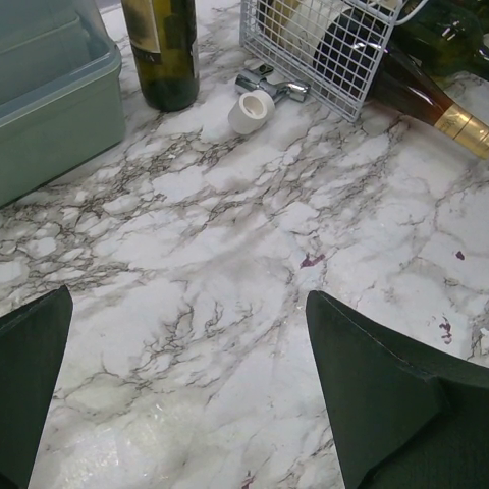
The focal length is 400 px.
If the white fitting were pushed toward the right edge of the photo, would it get horizontally farther from the gold cap at (457,122)? no
If a wipe transition reveals the image starting from the right edge, is the gripper revealed after or before the white fitting? after
If the green wine bottle at (160,24) is to end up where the gold cap at (457,122) is now, must it go left or right in the camera view? right
